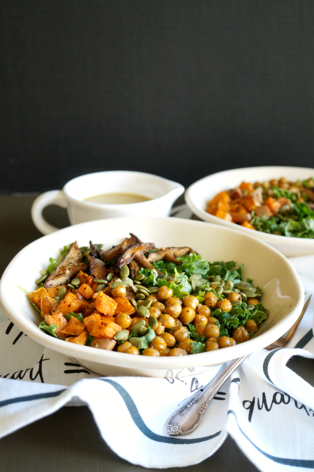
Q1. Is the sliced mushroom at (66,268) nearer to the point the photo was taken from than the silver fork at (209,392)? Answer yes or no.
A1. no

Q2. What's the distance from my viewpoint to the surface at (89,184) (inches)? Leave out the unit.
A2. 25.1

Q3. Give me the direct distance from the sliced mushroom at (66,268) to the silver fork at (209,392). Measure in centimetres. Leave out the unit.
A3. 16.5

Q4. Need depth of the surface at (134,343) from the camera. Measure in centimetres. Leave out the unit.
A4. 38.1

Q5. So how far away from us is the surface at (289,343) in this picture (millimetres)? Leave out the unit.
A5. 456

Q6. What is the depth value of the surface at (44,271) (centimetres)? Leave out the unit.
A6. 47.1

